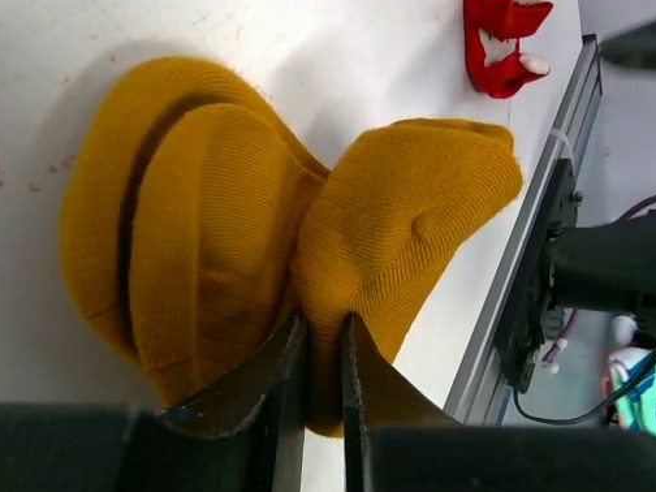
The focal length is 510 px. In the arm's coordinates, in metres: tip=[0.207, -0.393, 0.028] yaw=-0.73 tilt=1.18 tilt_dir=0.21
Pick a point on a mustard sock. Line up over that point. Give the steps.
Mustard sock: at (414, 188)
Where the gripper would land: (272, 316)
Gap right in the picture ≈ -0.004 m
Gap up in the picture ≈ 0.037 m
Picture right, in the arm's axes = (cos(yaw), sin(yaw)) = (cos(-0.73), sin(-0.73)) = (0.745, -0.667)
Picture up, in the arm's axes = (-sin(yaw), cos(yaw)) = (0.667, 0.745)
Move = gap right × picture right + gap up × picture up = -0.004 × (0.745, -0.667) + 0.037 × (0.667, 0.745) = (0.022, 0.030) m
Goal = tip + move = (0.207, -0.393) + (0.022, 0.030) = (0.229, -0.363) m
Length of the move = √(0.022² + 0.030²) = 0.037 m
Lined up already (within 0.02 m)? 0.037 ≥ 0.02, so no
